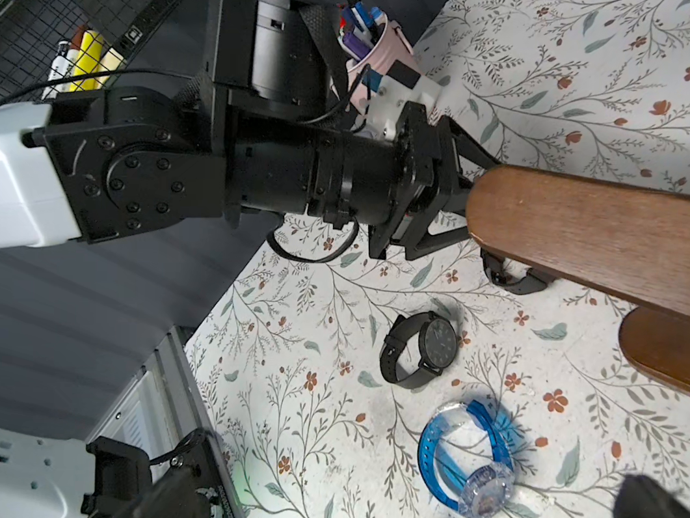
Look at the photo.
### For the black watch at pixel (439,342) to reach the blue watch at pixel (482,489), which vertical direction in the image does it need to move?
down

### Which horizontal way, in image terms, does the blue watch at pixel (482,489) need to be moved to align with the gripper?
left

### Need to move the gripper away from the black watch at pixel (439,342) — which way sideways should it go?
left

